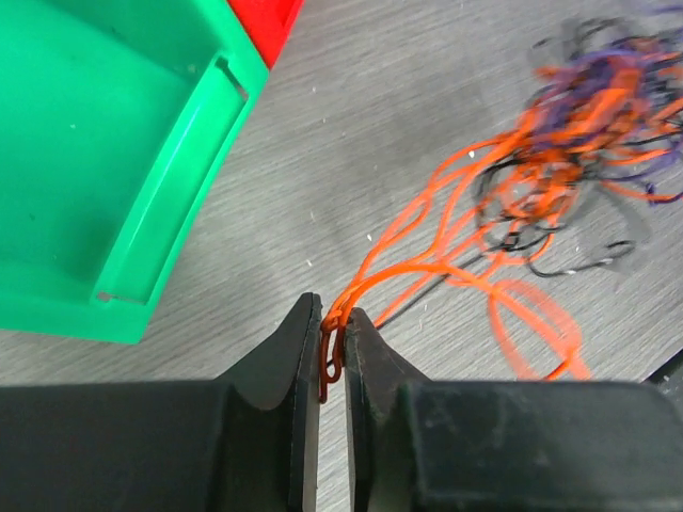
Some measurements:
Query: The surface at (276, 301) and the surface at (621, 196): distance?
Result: A string stretched from the surface at (276, 301) to the surface at (621, 196) would measure 24.3 centimeters.
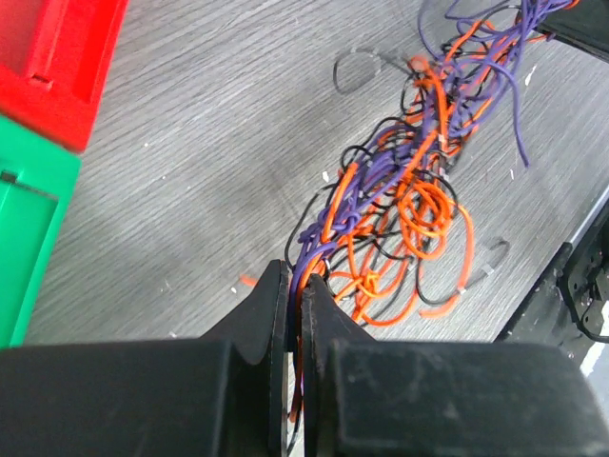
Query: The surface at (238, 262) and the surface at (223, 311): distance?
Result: A string stretched from the surface at (238, 262) to the surface at (223, 311) would measure 2.5 centimeters.
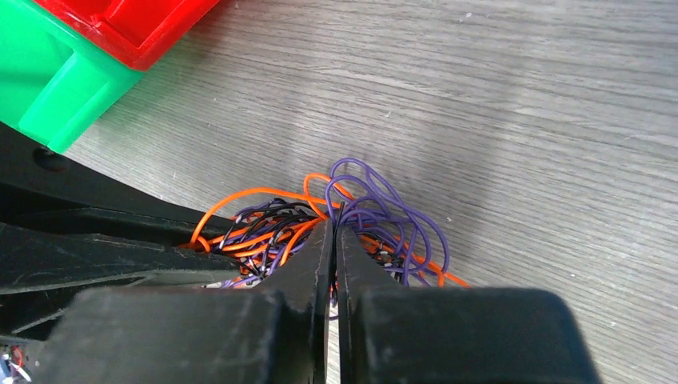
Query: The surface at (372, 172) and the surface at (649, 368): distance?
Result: A string stretched from the surface at (372, 172) to the surface at (649, 368) would measure 12.9 centimeters.
